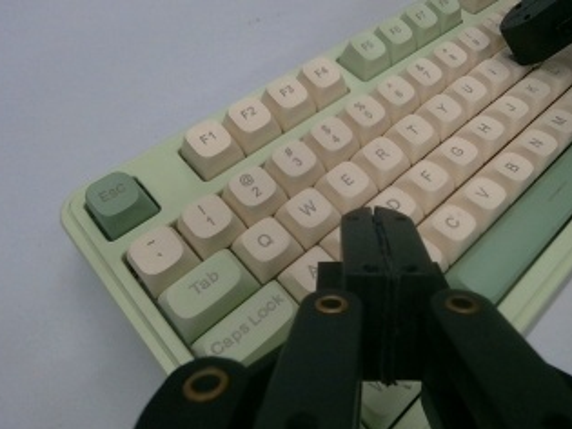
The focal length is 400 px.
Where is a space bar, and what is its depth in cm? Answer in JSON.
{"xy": [489, 268], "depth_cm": 13.1}
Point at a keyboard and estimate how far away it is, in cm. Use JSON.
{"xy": [507, 149], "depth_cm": 16.1}
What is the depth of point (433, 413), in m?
0.069
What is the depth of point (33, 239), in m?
0.166
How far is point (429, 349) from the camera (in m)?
0.072
